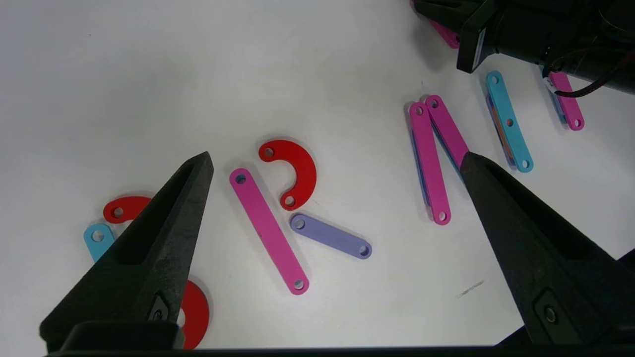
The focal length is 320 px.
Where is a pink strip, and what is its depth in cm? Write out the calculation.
Pixel: (241, 180)
Edge pixels: (235, 170), (302, 293)
Span in the image = sqrt((302 - 235)^2 + (293 - 170)^2) = 140 px
Actual span ≈ 13.1 cm
Depth = focal length * actual span / span in the image = 320 * 13.1 / 140 = 29.9 cm
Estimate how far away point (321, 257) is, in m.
0.315
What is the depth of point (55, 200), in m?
0.266
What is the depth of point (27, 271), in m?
0.260
